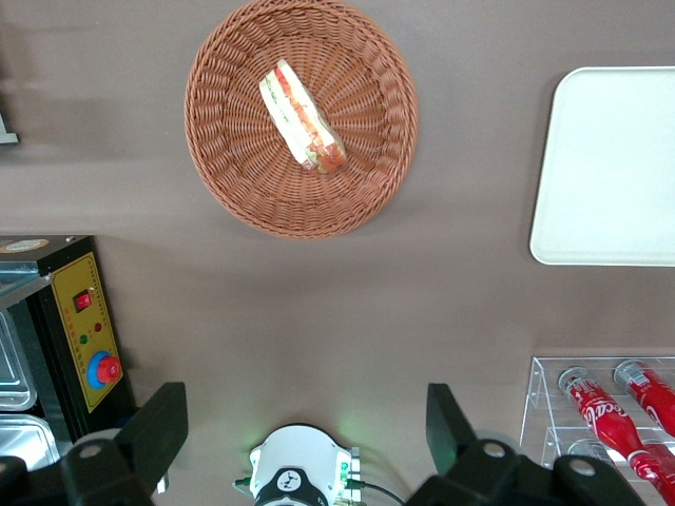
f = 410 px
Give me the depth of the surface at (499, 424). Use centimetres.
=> 72.0 centimetres.
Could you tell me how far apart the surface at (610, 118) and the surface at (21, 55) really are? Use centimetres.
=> 78.7 centimetres.
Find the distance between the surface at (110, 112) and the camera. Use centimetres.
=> 56.6 centimetres.
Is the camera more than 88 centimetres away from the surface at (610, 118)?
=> No.
